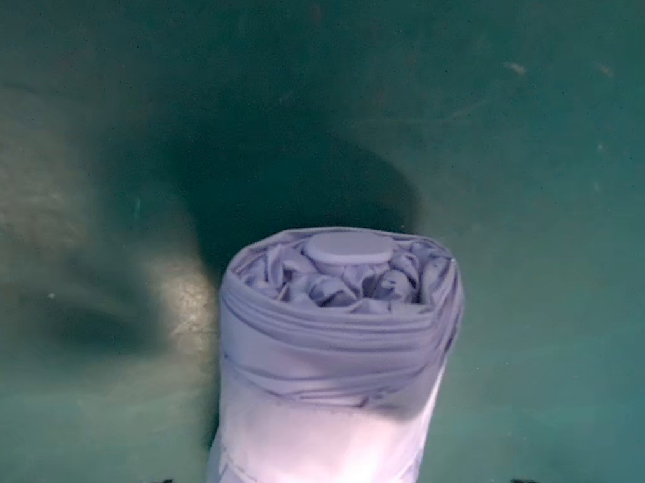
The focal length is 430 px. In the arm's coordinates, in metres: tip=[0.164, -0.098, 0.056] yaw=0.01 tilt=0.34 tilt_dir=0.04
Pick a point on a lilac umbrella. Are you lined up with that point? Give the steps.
Lilac umbrella: at (328, 396)
Where the gripper would land: (339, 464)
Offset right in the image ≈ -0.002 m
Offset up in the image ≈ 0.018 m
Image right, in the arm's axes = (cos(yaw), sin(yaw)) = (cos(0.01), sin(0.01)) = (1.000, 0.010)
Image up, in the arm's axes = (-sin(yaw), cos(yaw)) = (-0.010, 1.000)
Move = offset right · image right + offset up · image up = -0.002 · (1.000, 0.010) + 0.018 · (-0.010, 1.000) = (-0.002, 0.018) m
Target = tip + move = (0.164, -0.098) + (-0.002, 0.018) = (0.162, -0.080) m
Length of the move = √((-0.002)² + 0.018²) = 0.018 m
Lined up (within 0.02 m)? 0.018 < 0.02, so yes
